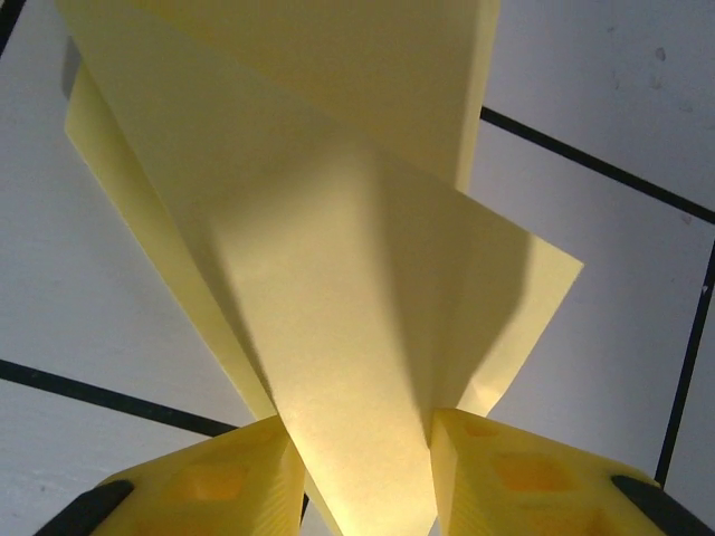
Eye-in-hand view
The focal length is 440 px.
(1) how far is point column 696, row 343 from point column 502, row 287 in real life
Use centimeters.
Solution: ~8.0 centimeters
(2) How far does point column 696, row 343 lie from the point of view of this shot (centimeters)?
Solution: I'd estimate 13.4 centimeters.
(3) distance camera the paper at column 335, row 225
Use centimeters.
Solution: I'd estimate 9.0 centimeters.
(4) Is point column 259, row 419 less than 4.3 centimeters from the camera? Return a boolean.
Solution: False
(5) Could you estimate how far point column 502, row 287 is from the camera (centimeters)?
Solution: Depth: 10.1 centimeters.
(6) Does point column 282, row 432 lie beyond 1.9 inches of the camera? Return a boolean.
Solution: True
